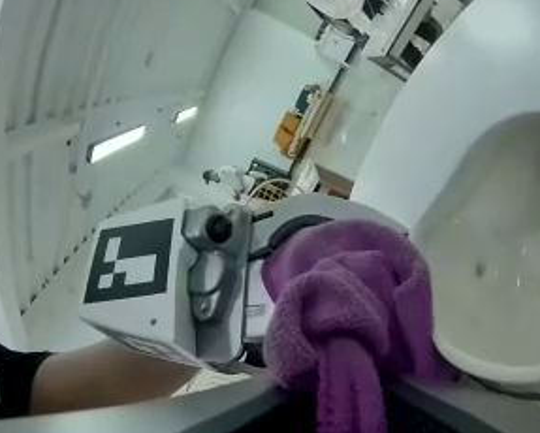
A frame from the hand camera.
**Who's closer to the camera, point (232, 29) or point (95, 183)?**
Point (95, 183).

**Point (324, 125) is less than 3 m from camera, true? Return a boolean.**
False

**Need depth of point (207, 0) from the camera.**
3.78 m.

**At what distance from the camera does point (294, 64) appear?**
5.16 m.

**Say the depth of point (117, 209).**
4.41 m.

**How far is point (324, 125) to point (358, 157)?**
1.88 m.

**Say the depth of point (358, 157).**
2.93 m.

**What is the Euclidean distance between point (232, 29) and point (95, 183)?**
3.68 m.

